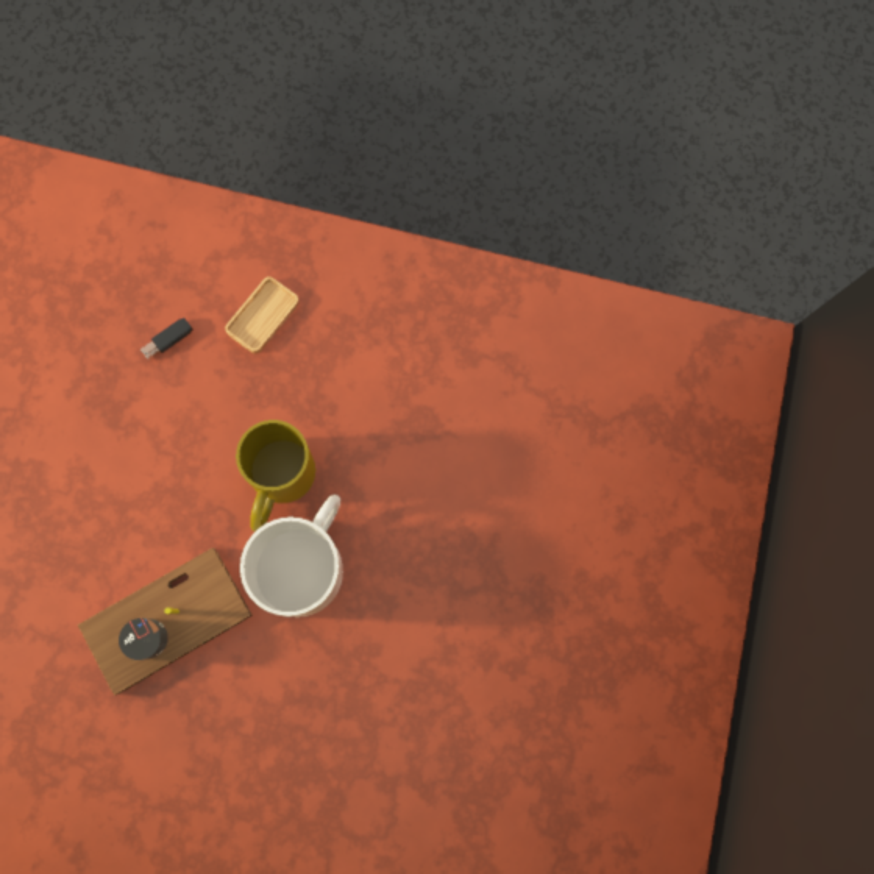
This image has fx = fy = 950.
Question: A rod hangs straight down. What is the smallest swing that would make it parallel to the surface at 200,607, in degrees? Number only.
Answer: 90

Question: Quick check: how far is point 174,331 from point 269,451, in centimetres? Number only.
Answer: 16

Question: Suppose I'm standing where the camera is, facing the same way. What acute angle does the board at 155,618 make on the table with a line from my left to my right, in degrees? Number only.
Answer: 31

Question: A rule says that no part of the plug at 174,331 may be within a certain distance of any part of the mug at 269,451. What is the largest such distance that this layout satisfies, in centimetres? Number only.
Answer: 14

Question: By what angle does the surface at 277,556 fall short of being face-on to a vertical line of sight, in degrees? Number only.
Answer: 0

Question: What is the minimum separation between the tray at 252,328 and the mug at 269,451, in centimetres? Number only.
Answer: 9

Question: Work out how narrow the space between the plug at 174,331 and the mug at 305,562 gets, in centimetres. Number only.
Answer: 22

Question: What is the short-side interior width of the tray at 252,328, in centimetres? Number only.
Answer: 4

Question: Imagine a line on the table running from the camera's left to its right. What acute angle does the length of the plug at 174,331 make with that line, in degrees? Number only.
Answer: 38

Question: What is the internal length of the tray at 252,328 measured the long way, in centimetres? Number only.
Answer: 7

